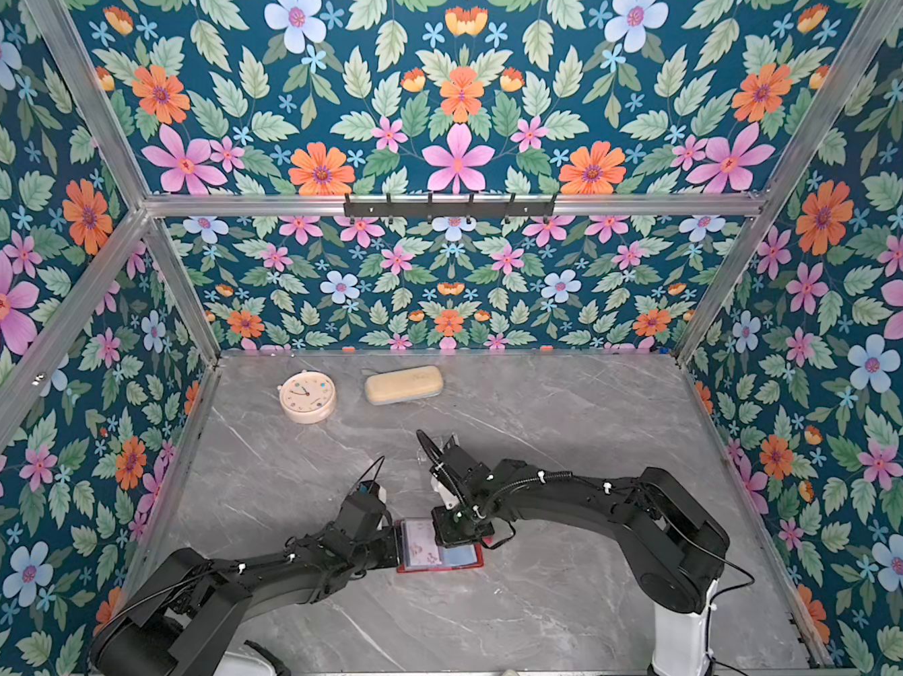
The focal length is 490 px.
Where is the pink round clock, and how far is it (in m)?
(306, 396), 1.116 m
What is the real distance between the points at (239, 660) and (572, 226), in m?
0.940
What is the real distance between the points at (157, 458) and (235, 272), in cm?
43.5
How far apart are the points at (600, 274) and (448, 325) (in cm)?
36.4
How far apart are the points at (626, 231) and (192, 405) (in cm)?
105.9
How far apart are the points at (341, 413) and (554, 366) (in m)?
0.529
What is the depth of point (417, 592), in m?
0.870
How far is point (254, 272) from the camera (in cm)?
109.0
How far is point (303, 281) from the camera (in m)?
1.109
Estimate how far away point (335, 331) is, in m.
1.221
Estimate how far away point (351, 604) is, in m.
0.861
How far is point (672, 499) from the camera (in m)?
0.527
